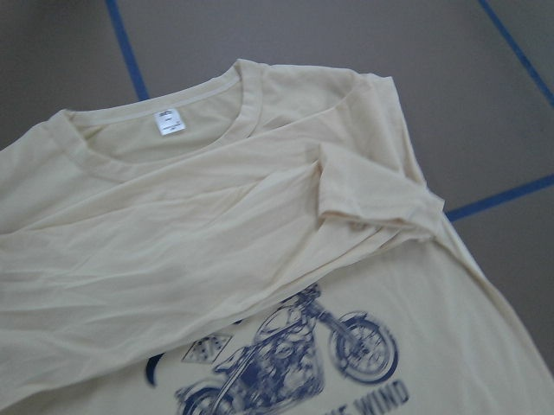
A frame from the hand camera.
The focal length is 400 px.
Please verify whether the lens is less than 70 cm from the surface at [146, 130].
Yes
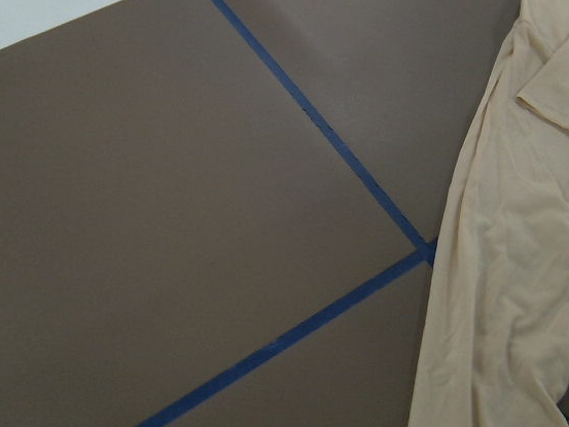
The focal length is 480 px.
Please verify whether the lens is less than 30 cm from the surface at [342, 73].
No
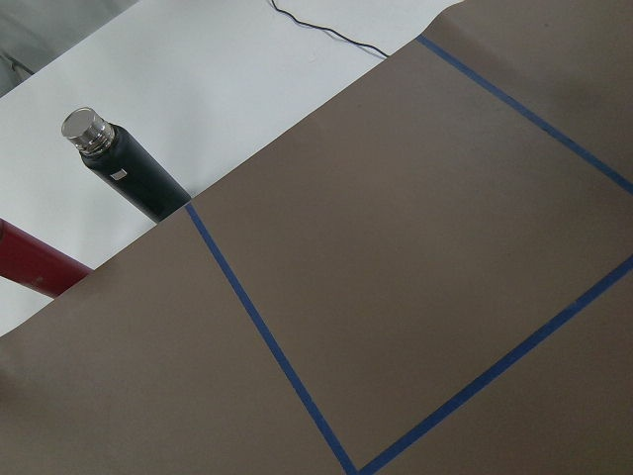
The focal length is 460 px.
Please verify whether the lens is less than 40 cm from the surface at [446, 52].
No
